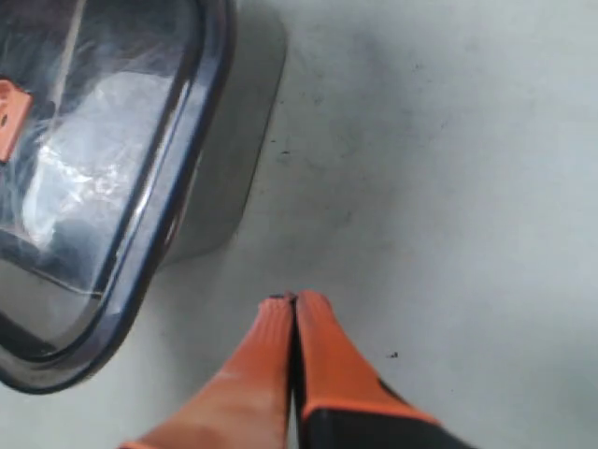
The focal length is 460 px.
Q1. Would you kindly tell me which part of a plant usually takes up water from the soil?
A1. The roots

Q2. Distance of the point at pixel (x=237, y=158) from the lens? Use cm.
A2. 19.3 centimeters

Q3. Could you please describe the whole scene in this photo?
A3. A container with a dark rim and a shiny, see-through-looking top sits at the upper left on a pale grey surface. The orange and black jaws of a gripper reach in from the bottom of the picture. The rest of the surface is mostly bare, with a few small dark specks.

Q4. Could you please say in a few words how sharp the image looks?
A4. Slightly soft and blurry

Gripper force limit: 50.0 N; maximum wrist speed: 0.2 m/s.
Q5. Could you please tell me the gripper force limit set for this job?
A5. 50.0 N

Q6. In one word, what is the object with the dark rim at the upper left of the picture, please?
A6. Container

